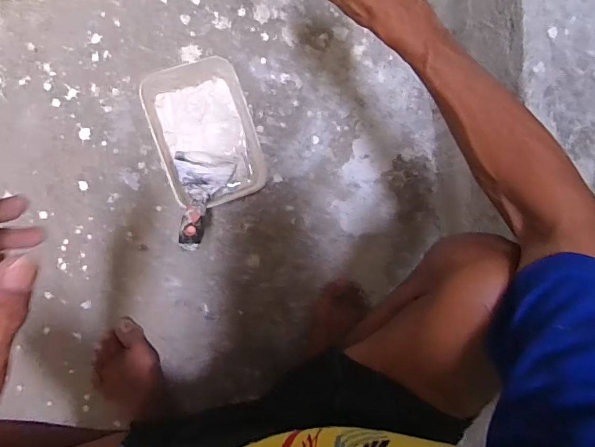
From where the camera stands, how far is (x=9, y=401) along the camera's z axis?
62.0 cm

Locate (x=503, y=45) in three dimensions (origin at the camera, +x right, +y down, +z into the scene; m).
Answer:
(0.246, -0.213, 0.505)

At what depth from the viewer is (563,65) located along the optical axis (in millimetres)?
488

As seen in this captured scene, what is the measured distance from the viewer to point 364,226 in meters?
0.71

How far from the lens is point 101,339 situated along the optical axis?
2.087 feet

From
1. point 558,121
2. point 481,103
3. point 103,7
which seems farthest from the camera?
point 103,7

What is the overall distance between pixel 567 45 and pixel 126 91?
1.934 ft

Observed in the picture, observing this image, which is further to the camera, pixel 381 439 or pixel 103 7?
pixel 103 7

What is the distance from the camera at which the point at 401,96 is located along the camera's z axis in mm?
707

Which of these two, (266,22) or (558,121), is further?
(266,22)

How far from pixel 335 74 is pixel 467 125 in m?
0.37

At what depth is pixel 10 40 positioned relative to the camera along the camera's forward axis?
23.42 inches

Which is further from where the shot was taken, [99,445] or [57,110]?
[57,110]

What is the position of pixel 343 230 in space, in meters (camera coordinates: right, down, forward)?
(0.076, 0.012, 0.703)

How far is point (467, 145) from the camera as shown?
0.37m

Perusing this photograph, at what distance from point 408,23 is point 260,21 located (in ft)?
1.17

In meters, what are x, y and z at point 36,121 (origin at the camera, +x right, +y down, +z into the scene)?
(-0.389, -0.152, 0.613)

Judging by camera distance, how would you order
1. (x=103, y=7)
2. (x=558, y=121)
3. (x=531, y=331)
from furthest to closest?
(x=103, y=7) → (x=558, y=121) → (x=531, y=331)

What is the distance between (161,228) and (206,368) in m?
0.23

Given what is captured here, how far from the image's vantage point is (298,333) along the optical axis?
26.96 inches

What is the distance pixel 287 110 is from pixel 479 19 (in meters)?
0.30

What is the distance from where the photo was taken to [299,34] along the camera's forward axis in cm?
67.1

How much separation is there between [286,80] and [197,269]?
1.107 feet
